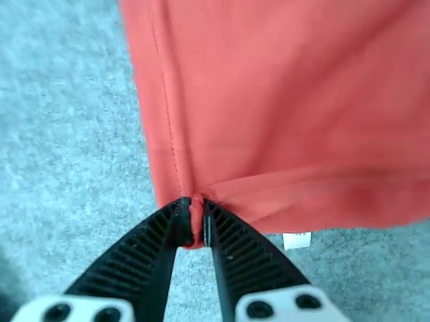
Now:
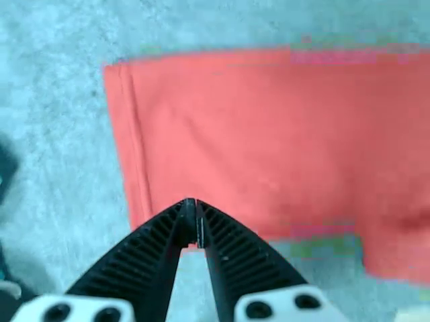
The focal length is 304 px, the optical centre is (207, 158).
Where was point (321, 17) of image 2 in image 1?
out of view
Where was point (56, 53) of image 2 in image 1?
out of view
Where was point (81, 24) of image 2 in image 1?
out of view
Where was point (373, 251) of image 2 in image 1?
out of view
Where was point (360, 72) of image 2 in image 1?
out of view
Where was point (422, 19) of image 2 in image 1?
out of view
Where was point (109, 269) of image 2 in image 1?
on the gripper
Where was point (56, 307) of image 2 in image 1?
on the gripper
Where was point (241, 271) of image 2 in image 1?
on the gripper
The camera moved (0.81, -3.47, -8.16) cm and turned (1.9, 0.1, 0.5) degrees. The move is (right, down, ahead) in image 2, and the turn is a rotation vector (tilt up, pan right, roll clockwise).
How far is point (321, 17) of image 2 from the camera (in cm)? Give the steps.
Same point in image 1: out of view, so can't triangulate
Depth by eye ≈ 19.5 cm
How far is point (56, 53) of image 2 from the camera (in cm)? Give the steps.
Same point in image 1: out of view, so can't triangulate
Depth by eye ≈ 20.4 cm
